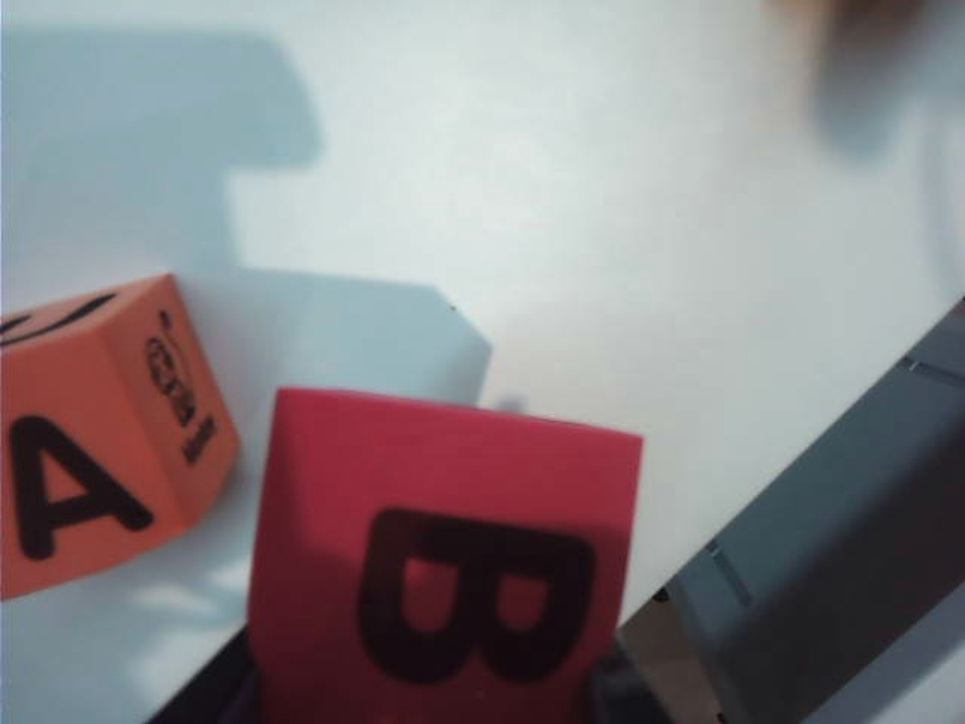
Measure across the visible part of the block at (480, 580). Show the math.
Actual span ≈ 5.0 cm
Edge pixels: (254, 550), (621, 600)
Span in the image = √((621 - 254)² + (600 - 550)²) = 370 px
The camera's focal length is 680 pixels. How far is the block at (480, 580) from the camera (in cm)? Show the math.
Distance from the camera = focal length × actual span / span in the image = 680 × 5.0 / 370 = 9.2 cm
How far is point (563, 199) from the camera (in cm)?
18.8
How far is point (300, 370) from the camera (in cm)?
19.3
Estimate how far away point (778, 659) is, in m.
0.421
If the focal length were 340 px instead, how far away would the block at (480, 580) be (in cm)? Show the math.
Distance from the camera = focal length × actual span / span in the image = 340 × 5.0 / 370 = 4.6 cm
